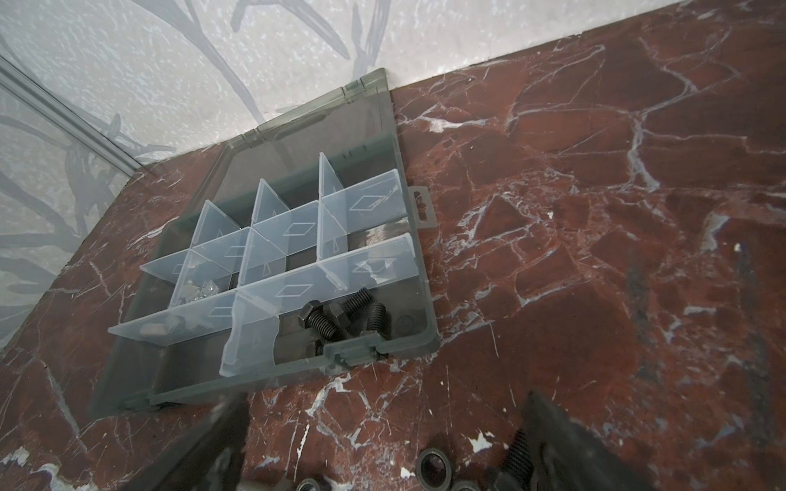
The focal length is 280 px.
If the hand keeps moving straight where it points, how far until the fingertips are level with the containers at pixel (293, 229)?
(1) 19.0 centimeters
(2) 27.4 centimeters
1
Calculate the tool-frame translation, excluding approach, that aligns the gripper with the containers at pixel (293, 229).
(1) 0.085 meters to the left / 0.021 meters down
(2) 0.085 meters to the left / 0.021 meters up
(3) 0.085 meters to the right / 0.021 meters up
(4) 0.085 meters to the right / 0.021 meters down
1
